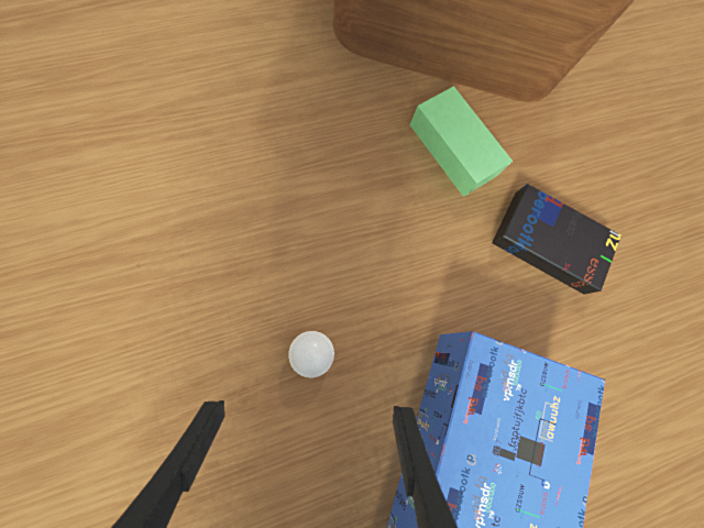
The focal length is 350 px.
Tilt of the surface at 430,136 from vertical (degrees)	0°
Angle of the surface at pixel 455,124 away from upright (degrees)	90°
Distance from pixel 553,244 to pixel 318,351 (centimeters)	16.9 cm
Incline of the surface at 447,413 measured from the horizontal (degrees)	89°
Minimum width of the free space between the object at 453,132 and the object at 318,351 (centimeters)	13.9 cm
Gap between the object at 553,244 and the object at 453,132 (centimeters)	1.8 cm
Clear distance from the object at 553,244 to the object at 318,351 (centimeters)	13.1 cm
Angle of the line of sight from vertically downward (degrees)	14°
